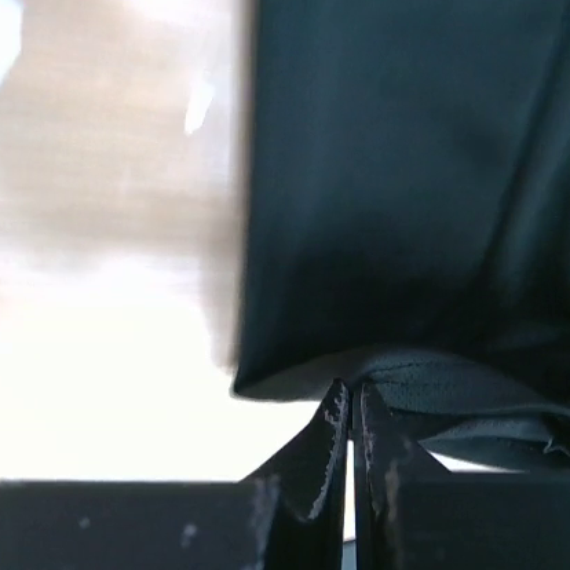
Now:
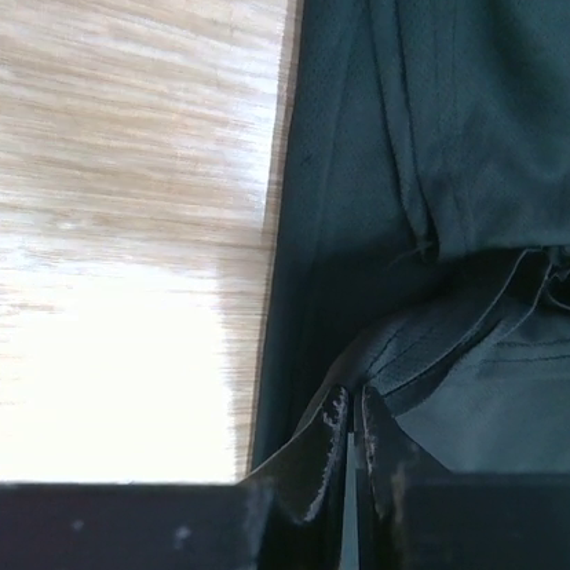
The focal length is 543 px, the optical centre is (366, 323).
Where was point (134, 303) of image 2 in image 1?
out of view
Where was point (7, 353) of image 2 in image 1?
out of view
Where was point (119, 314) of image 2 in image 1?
out of view
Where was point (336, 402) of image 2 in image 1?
on the gripper
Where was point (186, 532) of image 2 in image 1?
on the gripper
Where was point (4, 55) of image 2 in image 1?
out of view
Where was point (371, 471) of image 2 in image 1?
on the gripper
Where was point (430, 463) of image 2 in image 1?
on the gripper
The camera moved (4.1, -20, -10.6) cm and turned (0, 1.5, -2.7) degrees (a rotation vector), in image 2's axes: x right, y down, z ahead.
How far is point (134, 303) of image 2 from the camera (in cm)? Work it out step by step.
Match in image 1: out of view, so can't triangulate
Depth by eye ≈ 16.0 cm
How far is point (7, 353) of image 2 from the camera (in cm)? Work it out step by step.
Match in image 1: out of view, so can't triangulate
Depth by eye ≈ 15.2 cm
